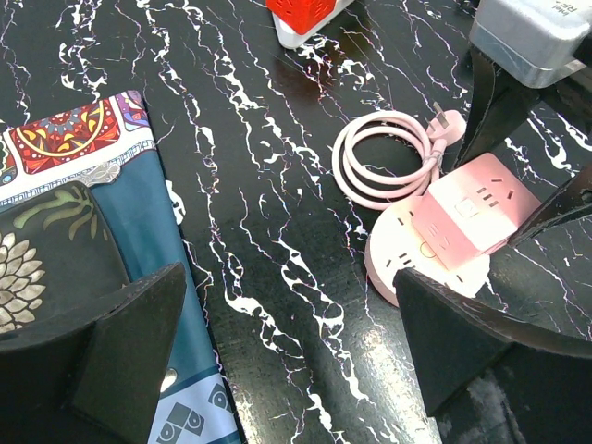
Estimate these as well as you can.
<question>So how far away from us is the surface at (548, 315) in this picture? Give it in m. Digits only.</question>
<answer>0.308</answer>
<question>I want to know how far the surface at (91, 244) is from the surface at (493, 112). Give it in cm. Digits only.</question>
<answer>34.3</answer>
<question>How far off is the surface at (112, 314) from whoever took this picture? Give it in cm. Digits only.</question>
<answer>8.9</answer>
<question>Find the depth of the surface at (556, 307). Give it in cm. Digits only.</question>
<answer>31.0</answer>
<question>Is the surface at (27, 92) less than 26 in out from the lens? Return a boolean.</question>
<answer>True</answer>
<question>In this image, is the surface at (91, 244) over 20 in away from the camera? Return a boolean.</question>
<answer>False</answer>
